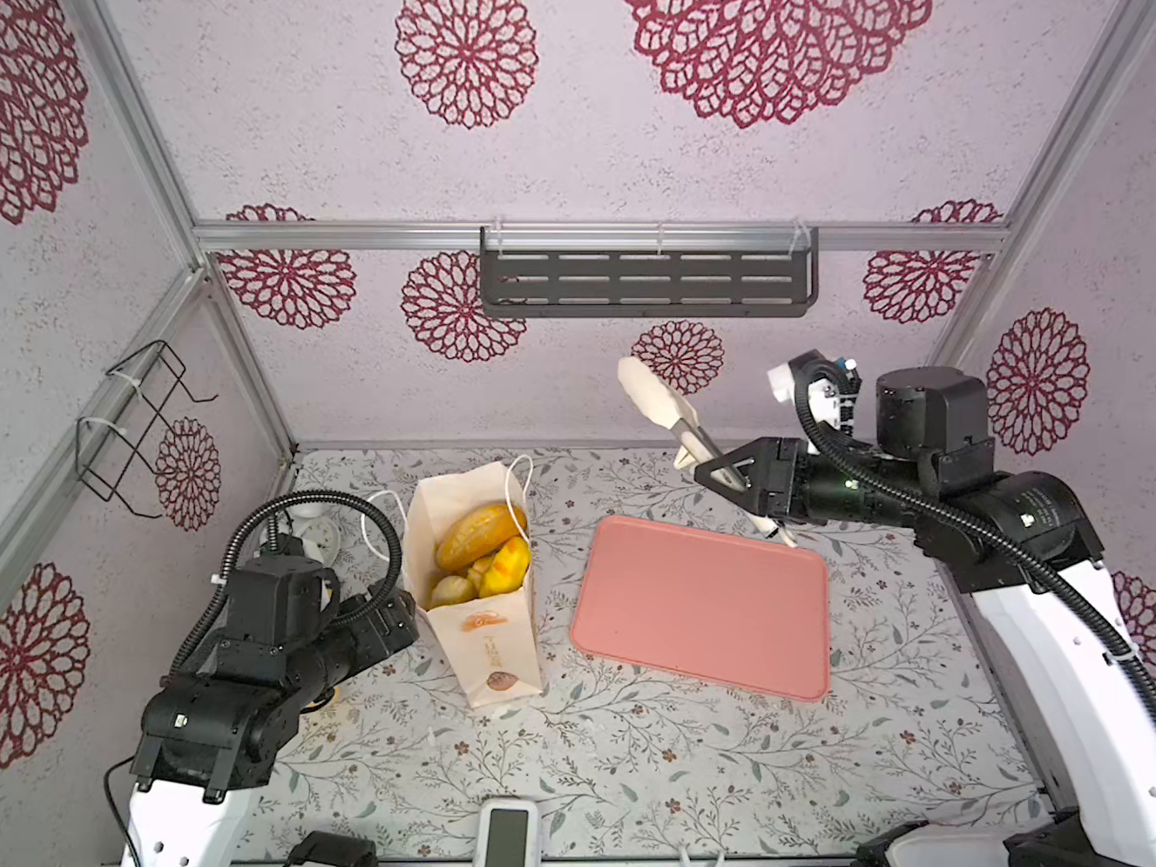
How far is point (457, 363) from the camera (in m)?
1.142
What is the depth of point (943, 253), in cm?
99.5
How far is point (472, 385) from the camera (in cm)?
118.2
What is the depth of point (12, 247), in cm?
66.0
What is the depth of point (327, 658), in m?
0.546
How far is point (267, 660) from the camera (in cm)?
47.1
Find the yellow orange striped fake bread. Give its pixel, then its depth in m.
(511, 563), 0.795 m
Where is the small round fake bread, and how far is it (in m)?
(451, 589), 0.807 m
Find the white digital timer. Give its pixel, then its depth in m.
(504, 855), 0.756 m
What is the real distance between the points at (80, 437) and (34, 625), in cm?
20.8
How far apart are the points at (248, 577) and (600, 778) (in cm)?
56.4
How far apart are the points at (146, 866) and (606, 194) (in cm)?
90.0
